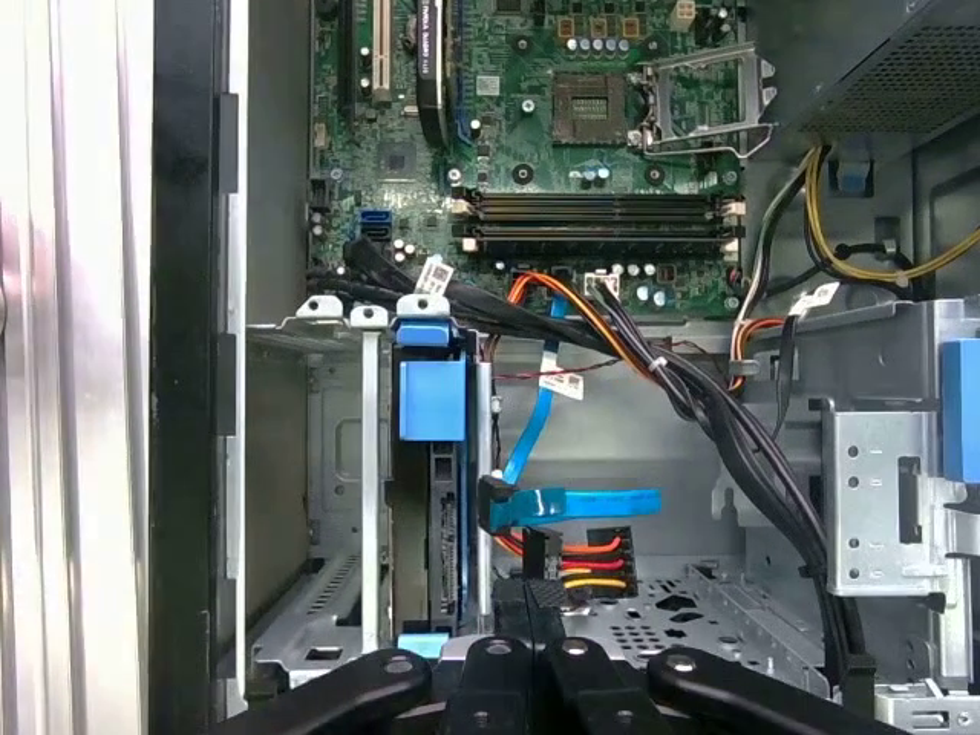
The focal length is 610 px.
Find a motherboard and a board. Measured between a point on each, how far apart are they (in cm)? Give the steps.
Motherboard: pixel (567, 138), depth ≈ 34.3 cm
Board: pixel (518, 72), depth ≈ 34.6 cm
Difference in the image plane ≈ 4.8 cm
Depth difference = 34.6 − 34.3 = 0.3 cm
Straight-line distance = √(difference in the image plane² + depth difference²) = √(4.8² + 0.3²) = 4.8 cm
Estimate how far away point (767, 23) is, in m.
0.33
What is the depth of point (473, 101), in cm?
34.5
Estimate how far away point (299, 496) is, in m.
0.33
